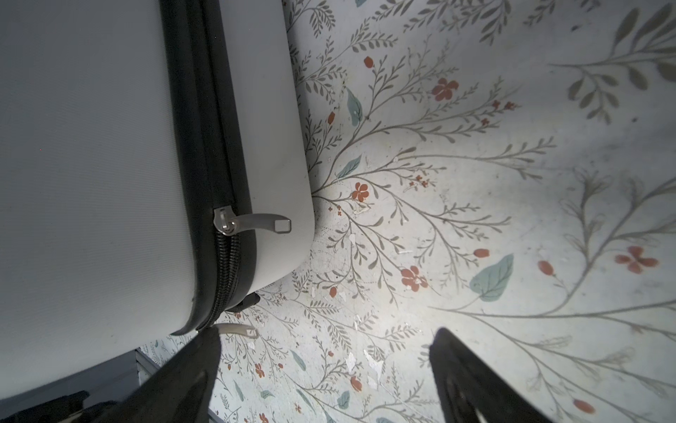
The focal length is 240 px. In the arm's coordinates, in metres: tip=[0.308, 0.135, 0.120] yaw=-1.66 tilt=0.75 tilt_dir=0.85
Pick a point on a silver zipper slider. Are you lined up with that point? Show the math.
Silver zipper slider: at (231, 224)
Where the gripper would land if lowered vertically: (408, 270)
Error right in the image: about -0.064 m
Error up in the image: about 0.039 m
Image right, in the arm's axes = (cos(yaw), sin(yaw)) = (cos(-1.66), sin(-1.66)) = (-0.089, -0.996)
Image up, in the arm's axes = (-sin(yaw), cos(yaw)) = (0.996, -0.089)
Move = error right * image right + error up * image up = -0.064 * (-0.089, -0.996) + 0.039 * (0.996, -0.089) = (0.045, 0.060) m
Target = tip + move = (0.308, 0.135) + (0.045, 0.060) = (0.353, 0.195) m
Distance to move = sqrt(0.045^2 + 0.060^2) = 0.075 m
Lined up (within 0.02 m)? 0.075 >= 0.02, so no
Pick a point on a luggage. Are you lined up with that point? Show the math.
Luggage: at (156, 203)
Where the gripper would land if lowered vertically: (408, 270)
Error right in the image: about -0.076 m
Error up in the image: about 0.050 m
Image right, in the arm's axes = (cos(yaw), sin(yaw)) = (cos(-1.66), sin(-1.66)) = (-0.089, -0.996)
Image up, in the arm's axes = (-sin(yaw), cos(yaw)) = (0.996, -0.089)
Move = error right * image right + error up * image up = -0.076 * (-0.089, -0.996) + 0.050 * (0.996, -0.089) = (0.057, 0.071) m
Target = tip + move = (0.308, 0.135) + (0.057, 0.071) = (0.365, 0.206) m
Distance to move = sqrt(0.057^2 + 0.071^2) = 0.091 m
Lined up (within 0.02 m)? 0.091 >= 0.02, so no
